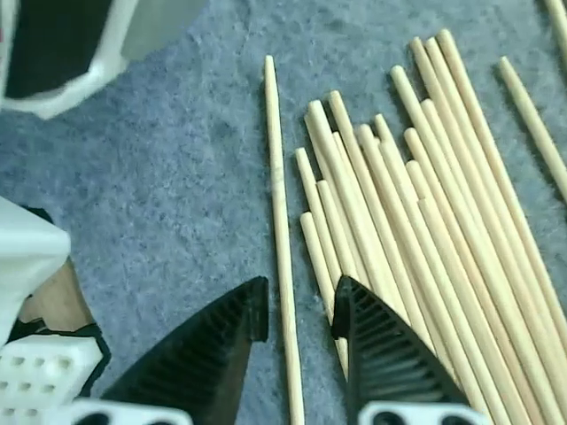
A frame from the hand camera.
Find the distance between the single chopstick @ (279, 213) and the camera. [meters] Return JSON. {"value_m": 0.168}
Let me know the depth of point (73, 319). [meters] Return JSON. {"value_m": 0.168}
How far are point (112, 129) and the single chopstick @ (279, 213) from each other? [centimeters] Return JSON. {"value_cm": 8.1}
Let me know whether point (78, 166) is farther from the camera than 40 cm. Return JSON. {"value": false}
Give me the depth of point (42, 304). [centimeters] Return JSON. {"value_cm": 16.8}
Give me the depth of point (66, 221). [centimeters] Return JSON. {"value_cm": 17.0}
